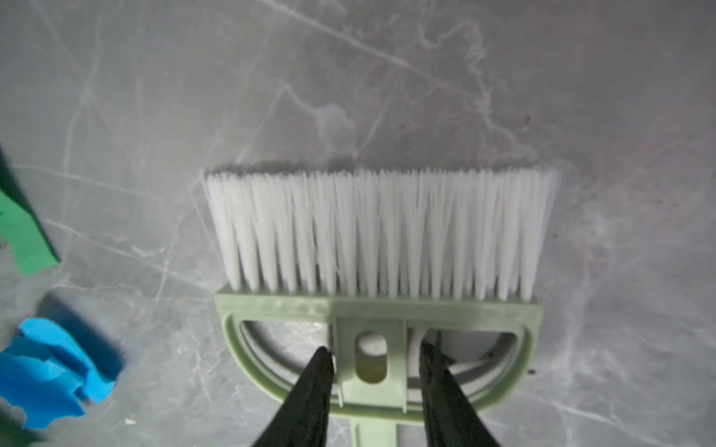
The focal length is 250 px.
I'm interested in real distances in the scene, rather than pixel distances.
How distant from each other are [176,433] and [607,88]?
0.712 ft

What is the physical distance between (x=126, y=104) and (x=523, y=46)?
117mm

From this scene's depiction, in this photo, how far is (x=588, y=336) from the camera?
0.285ft

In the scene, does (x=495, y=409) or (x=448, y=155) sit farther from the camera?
(x=495, y=409)

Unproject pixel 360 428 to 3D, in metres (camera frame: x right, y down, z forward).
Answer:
(-0.006, 0.083, 0.104)

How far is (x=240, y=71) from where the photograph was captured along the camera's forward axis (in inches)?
2.85

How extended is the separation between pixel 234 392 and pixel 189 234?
7.2cm

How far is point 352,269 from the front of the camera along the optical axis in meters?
0.081

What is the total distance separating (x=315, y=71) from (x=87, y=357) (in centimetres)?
14.7

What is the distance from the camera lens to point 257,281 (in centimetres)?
8.7

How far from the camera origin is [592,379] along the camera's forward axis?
0.302ft

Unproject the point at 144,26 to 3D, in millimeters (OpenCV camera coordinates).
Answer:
(-66, -50, 71)

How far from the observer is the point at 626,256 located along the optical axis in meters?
0.077

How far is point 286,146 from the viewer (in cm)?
7.8

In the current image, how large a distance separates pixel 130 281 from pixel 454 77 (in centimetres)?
13.7

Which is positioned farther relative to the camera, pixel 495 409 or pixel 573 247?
pixel 495 409

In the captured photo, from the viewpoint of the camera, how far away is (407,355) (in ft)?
0.306

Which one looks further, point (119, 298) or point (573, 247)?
point (119, 298)

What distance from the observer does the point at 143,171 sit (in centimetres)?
8.5

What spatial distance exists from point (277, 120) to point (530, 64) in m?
0.071

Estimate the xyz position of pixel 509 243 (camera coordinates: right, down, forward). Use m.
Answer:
(0.040, 0.008, 0.075)
